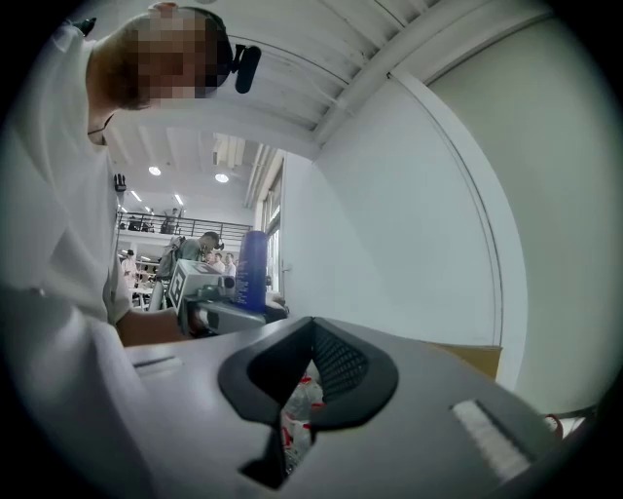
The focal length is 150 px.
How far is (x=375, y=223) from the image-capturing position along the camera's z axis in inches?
33.82

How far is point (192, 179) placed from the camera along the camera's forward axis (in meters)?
3.996

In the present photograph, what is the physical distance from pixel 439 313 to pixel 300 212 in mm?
1665

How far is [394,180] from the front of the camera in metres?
0.756

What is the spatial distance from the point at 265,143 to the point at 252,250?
1.613 metres

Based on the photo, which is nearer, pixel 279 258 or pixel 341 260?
pixel 341 260

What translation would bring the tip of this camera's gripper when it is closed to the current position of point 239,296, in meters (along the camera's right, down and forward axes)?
(-0.085, 0.007, 0.057)

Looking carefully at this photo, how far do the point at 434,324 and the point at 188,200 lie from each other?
6493mm

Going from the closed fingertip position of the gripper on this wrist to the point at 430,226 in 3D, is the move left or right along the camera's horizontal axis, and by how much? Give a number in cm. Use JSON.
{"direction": "right", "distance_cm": 54.6}

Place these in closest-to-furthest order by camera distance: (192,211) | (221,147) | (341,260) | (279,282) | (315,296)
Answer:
(341,260) → (315,296) → (279,282) → (221,147) → (192,211)

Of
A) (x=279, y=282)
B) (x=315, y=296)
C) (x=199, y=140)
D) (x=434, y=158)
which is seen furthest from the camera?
(x=199, y=140)

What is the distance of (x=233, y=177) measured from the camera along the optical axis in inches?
187.07

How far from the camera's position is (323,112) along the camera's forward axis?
1.235 metres

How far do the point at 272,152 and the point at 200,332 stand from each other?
4625 millimetres

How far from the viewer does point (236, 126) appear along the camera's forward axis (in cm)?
105.4

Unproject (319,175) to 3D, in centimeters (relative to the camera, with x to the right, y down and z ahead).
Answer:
(4.9, -76.4, 148.6)

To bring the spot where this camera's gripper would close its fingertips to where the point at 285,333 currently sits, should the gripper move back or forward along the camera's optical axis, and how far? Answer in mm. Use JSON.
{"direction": "back", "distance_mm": 28}

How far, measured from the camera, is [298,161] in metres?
2.084

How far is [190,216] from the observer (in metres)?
4.232

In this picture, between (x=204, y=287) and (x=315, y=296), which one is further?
(x=315, y=296)

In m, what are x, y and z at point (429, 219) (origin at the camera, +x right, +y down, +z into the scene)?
(0.541, -0.130, 0.588)

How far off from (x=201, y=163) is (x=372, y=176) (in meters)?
5.401

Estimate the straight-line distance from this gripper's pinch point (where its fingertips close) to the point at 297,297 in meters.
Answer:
1.665

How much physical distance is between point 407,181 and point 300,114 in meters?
1.344

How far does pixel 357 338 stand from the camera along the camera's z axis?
0.239 feet

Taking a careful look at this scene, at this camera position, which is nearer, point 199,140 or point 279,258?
point 279,258

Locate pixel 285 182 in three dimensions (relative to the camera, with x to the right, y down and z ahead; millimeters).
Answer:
(-523, -1146, 2465)
